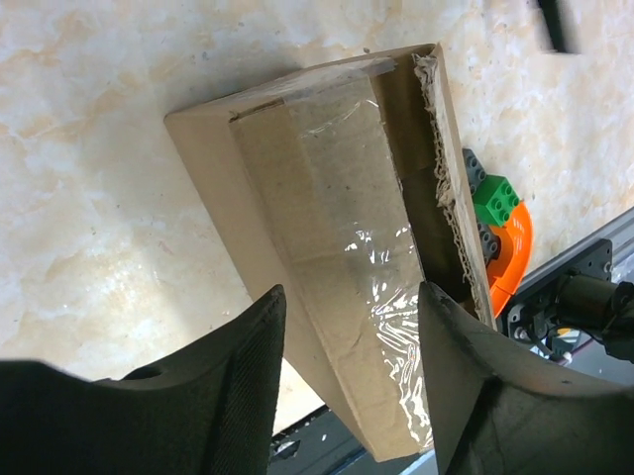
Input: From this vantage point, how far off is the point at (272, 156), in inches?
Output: 5.6 inches from the camera.
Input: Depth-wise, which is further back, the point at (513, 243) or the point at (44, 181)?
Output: Probably the point at (513, 243).
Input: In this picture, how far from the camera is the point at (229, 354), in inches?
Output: The depth is 3.4 inches.
